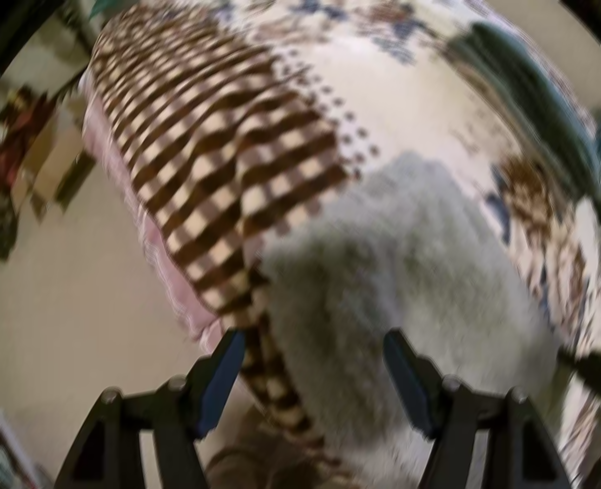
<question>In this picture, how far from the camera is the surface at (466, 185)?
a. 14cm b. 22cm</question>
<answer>b. 22cm</answer>
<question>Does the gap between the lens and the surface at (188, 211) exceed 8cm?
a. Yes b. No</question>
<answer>a. Yes</answer>
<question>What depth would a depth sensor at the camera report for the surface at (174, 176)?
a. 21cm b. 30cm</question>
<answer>a. 21cm</answer>
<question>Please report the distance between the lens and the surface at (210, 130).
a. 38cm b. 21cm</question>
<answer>b. 21cm</answer>
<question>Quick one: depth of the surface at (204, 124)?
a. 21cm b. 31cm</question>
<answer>a. 21cm</answer>
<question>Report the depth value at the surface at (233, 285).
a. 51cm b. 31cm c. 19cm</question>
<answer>c. 19cm</answer>
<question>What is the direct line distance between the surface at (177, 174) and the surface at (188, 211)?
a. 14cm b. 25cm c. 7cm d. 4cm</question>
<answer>d. 4cm</answer>
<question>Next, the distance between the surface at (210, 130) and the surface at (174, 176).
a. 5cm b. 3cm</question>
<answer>a. 5cm</answer>
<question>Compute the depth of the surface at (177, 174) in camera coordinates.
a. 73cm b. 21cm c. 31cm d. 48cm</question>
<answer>b. 21cm</answer>
